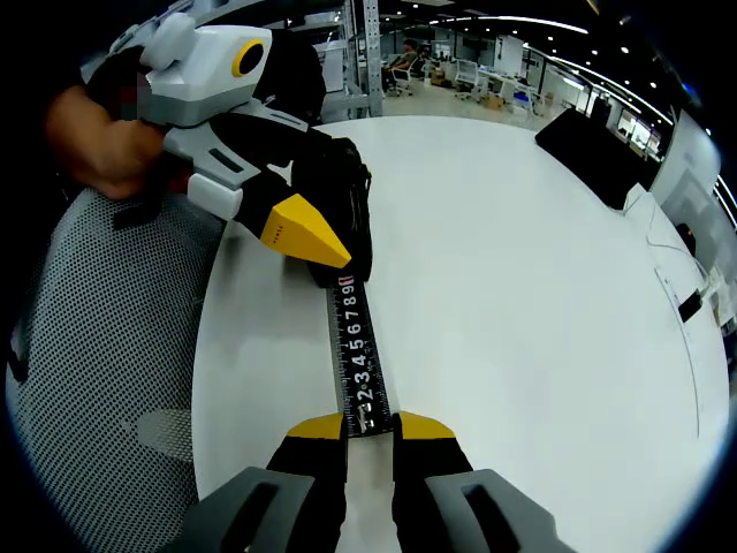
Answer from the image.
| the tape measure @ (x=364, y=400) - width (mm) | 23 |
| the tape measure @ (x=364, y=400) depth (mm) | 110 |
